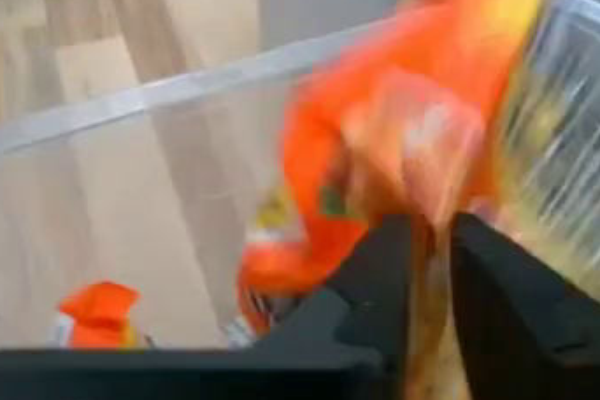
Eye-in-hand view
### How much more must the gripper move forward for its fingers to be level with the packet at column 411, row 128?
0.010 meters

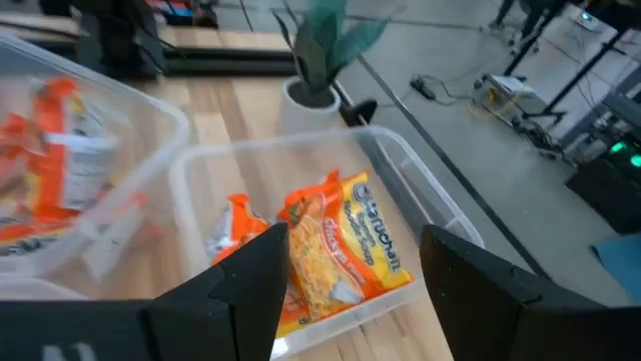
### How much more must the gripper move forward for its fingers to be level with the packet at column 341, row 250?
0.181 meters

